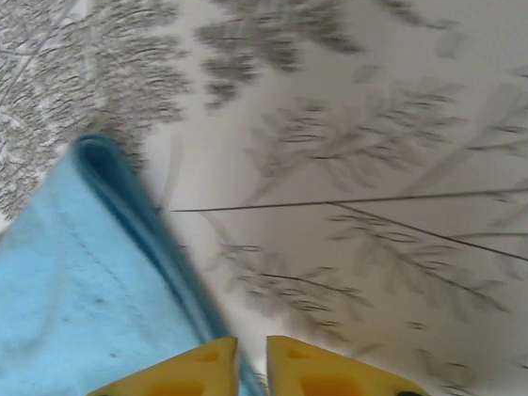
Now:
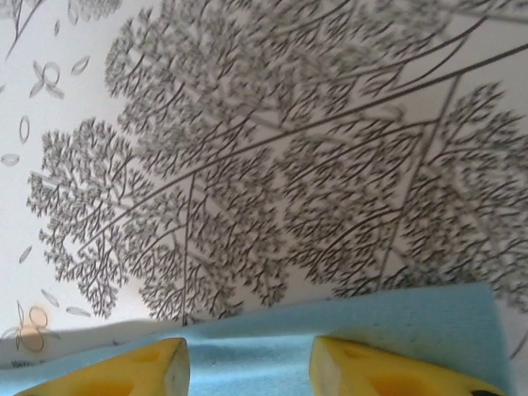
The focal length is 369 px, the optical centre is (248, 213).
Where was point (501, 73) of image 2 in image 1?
out of view
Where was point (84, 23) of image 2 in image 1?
out of view
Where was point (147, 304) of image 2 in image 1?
[1, 211]
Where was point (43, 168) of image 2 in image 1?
out of view
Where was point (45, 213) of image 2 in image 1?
out of view
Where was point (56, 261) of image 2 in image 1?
out of view
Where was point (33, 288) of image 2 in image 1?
out of view
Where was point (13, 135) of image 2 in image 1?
out of view
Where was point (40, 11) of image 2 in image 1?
out of view
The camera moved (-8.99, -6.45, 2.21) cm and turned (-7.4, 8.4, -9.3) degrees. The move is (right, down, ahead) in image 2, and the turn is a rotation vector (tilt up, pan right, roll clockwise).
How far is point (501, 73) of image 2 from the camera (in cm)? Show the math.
Match in image 1: out of view, so can't triangulate
Depth by eye: about 6.7 cm
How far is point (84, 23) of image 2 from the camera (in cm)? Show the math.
Match in image 1: out of view, so can't triangulate
Depth by eye: about 9.5 cm
